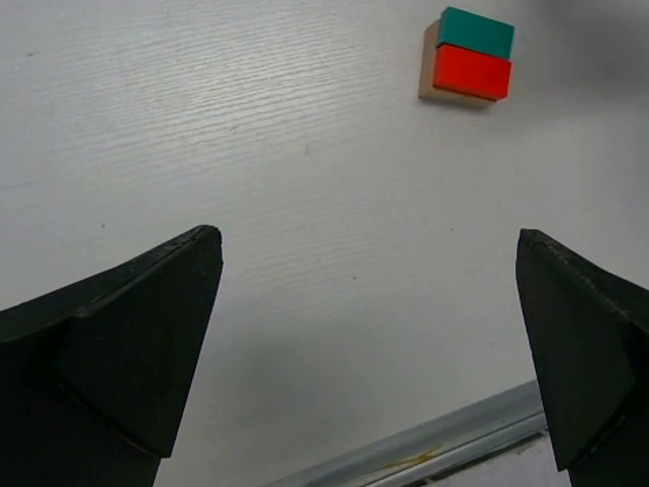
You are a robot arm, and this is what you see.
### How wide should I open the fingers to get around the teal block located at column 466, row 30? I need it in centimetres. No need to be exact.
2 cm

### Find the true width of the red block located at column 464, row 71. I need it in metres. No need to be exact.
0.03 m

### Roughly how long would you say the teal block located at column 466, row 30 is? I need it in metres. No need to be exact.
0.05 m

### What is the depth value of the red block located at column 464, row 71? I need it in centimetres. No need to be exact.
35 cm

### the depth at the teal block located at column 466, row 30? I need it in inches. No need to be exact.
14 in

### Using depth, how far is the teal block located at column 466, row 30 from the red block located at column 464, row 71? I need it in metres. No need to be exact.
0.03 m

